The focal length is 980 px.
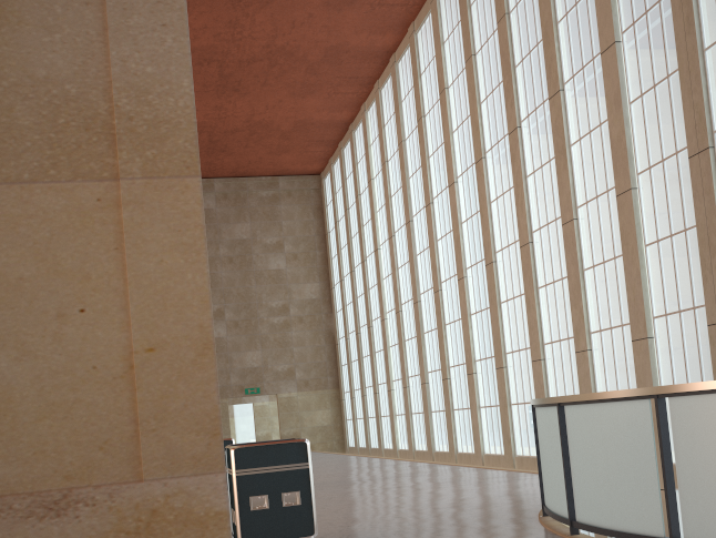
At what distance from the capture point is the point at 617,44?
23301mm

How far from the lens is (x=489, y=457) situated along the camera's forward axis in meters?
33.8

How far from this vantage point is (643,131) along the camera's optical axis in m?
22.4

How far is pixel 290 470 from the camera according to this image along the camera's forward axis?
42.2 feet

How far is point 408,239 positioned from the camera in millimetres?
42862

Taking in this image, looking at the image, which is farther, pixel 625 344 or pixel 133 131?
pixel 625 344

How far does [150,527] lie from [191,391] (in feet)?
3.13

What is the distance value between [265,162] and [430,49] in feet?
73.8

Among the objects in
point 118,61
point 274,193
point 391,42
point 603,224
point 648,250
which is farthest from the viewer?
point 274,193

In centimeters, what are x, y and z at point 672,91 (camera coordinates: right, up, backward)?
(675, 380, -2112)

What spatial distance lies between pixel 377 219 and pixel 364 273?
428cm

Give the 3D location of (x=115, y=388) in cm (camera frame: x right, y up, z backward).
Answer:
(-164, -81, -669)

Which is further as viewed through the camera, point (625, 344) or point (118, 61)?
point (625, 344)

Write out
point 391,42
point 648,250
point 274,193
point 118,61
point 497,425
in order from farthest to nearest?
1. point 274,193
2. point 391,42
3. point 497,425
4. point 648,250
5. point 118,61

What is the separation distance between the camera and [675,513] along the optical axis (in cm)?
965

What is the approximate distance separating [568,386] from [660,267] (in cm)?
630

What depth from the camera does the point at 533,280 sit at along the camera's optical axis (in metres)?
29.0

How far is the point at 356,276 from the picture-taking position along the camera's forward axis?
180 feet

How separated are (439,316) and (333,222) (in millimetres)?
23056

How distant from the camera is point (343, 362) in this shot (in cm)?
6050

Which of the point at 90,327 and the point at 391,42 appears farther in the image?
the point at 391,42

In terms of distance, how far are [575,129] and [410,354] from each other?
20.0m

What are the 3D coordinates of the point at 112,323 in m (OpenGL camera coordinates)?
(-1.66, -0.37, -6.77)
